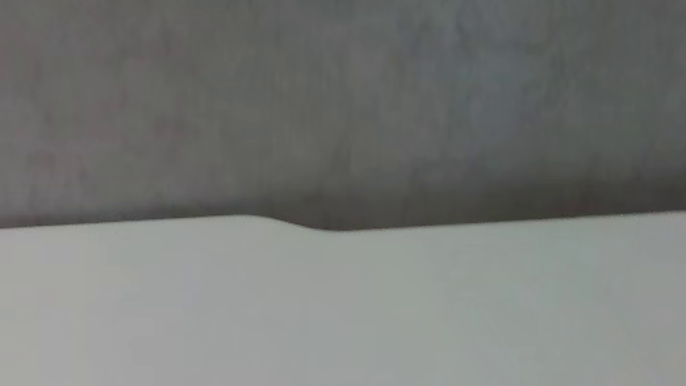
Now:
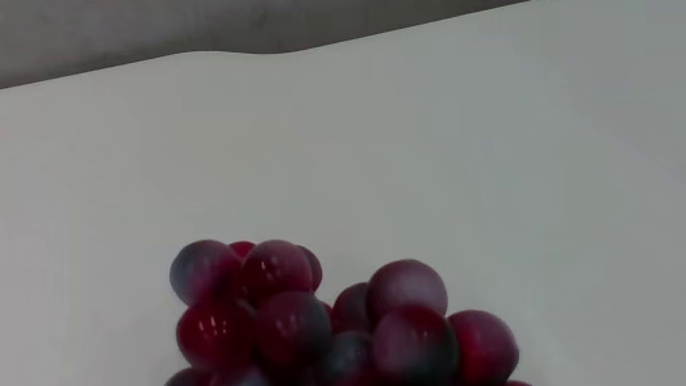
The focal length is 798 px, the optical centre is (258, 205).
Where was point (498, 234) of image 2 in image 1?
out of view
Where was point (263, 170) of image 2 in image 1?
[307, 343]
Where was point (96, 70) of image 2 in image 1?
[162, 218]
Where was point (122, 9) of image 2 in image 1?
[197, 172]
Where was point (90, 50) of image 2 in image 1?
[161, 201]
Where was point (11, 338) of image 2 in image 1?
out of view
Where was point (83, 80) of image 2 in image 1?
[152, 228]
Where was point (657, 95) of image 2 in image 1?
[661, 332]
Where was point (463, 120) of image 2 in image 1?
[488, 325]
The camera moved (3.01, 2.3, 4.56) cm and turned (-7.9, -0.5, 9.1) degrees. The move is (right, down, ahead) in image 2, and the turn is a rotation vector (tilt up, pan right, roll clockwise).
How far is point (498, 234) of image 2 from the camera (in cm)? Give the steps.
Same point in image 1: out of view, so can't triangulate
Depth by eye: about 29.3 cm
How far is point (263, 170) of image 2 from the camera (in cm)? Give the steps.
Same point in image 1: (307, 343)
Lens distortion: small
With the camera's turn undone = (307, 343) rotated by (7.9, 0.5, -9.1) degrees = (326, 222)
Parallax in x = 326 - 263 = 63 px
Pixels from centre = 326 - 258 = 68 px
Depth = (focal length * move right - pixels from centre * move ahead) / parallax = (798 * 3.01 - 68 * 4.56) / 63 = (2401.98 - 310.08) / 63 = 2091.9 / 63 = 33.2 cm
